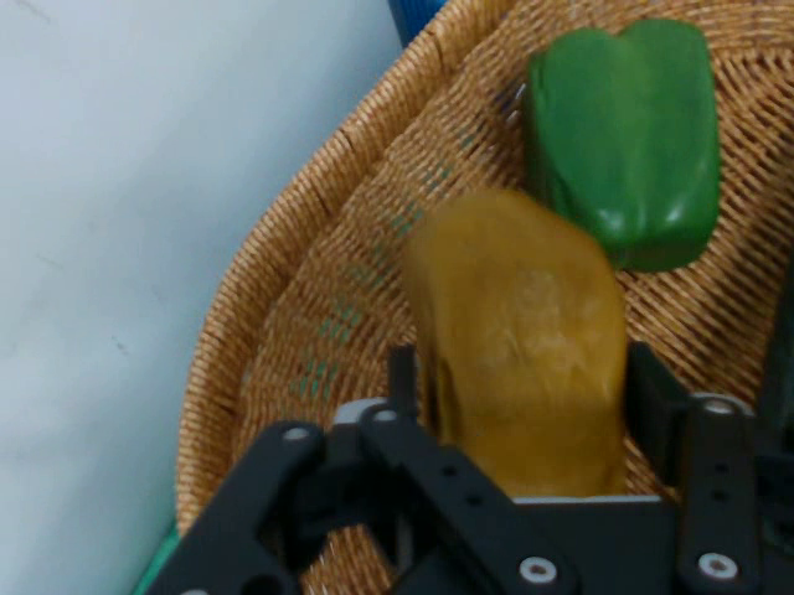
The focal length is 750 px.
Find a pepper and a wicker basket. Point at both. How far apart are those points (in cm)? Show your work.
Pepper: at (622, 135), depth: about 24.3 cm
Wicker basket: at (307, 315), depth: about 27.5 cm
Gap in the image plane: about 12.1 cm
Depth gap = 27.5 - 24.3 = 3.2 cm
Distance = sqrt(gap in the image plane^2 + depth gap^2) = sqrt(12.1^2 + 3.2^2) = 12.5 cm
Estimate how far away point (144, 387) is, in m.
0.425
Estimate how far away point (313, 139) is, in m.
0.486
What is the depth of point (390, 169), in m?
0.277
